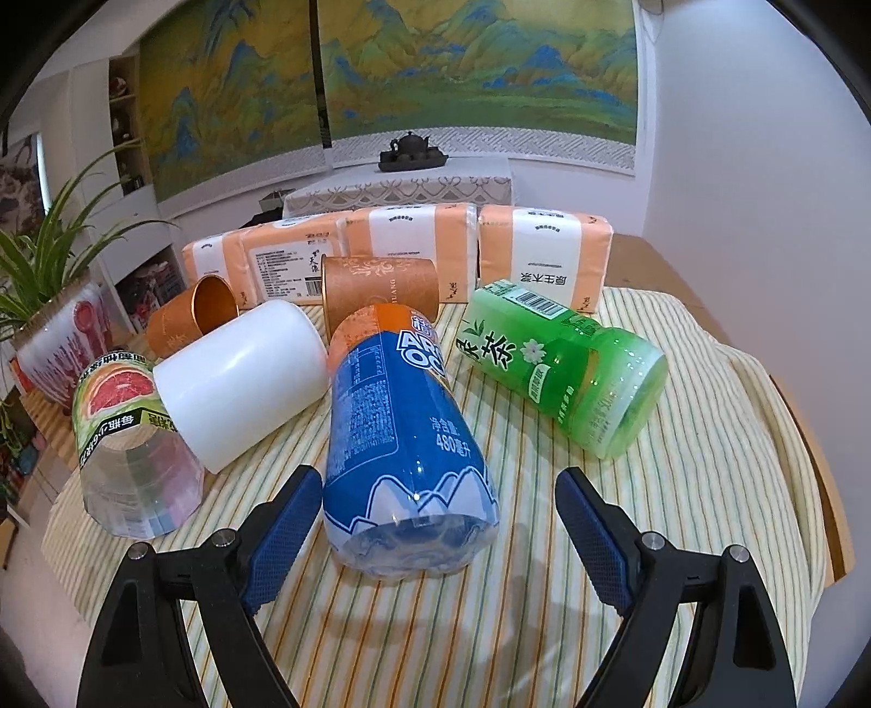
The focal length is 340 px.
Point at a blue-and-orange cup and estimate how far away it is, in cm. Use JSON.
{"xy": [403, 436], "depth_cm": 11.3}
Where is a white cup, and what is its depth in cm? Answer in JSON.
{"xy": [245, 376], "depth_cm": 15.6}
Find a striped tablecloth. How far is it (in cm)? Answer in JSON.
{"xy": [681, 490], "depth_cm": 14.6}
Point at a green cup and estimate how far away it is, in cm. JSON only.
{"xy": [566, 365], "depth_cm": 15.3}
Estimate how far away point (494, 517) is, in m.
0.112
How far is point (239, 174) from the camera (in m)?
1.436
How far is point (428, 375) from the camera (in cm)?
14.7
